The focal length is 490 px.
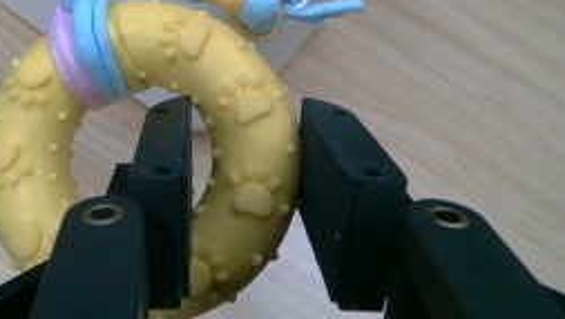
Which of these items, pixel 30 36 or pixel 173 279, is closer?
pixel 173 279

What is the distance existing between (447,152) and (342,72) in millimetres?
87

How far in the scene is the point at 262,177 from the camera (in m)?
0.093

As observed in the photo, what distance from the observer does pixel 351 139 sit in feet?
0.286

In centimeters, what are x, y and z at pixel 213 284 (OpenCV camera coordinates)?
(-1.3, 2.4, 9.3)

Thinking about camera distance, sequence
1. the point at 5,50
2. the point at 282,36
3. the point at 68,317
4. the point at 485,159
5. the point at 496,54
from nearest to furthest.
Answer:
the point at 68,317
the point at 282,36
the point at 5,50
the point at 485,159
the point at 496,54

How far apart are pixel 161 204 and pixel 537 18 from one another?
432 mm

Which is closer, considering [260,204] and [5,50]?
[260,204]

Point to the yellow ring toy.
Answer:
(249, 179)

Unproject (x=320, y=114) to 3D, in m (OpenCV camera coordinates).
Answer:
(0.007, -0.009, 0.095)

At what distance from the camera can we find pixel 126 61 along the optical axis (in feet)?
0.297

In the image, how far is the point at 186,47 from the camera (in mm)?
91

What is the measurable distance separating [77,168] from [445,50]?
281mm

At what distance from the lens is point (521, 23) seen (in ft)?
1.363

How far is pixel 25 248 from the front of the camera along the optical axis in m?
0.088

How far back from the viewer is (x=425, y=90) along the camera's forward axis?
1.184 feet

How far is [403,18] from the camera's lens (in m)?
0.390

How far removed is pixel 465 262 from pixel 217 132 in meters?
0.049
